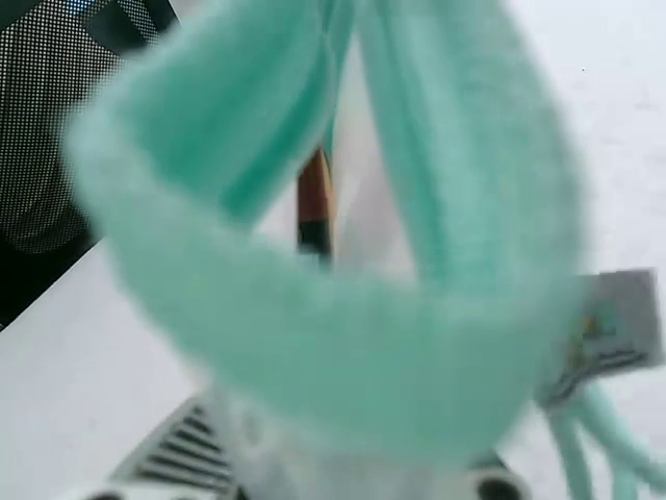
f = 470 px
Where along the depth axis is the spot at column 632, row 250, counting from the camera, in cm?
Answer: around 21.2 cm
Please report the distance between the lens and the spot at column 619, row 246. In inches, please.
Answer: around 8.5 in
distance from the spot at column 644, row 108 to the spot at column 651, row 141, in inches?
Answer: around 1.0 in
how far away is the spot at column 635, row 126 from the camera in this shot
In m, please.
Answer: around 0.249 m
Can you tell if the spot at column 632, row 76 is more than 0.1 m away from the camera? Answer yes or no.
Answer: yes
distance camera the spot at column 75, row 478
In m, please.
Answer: around 0.311 m
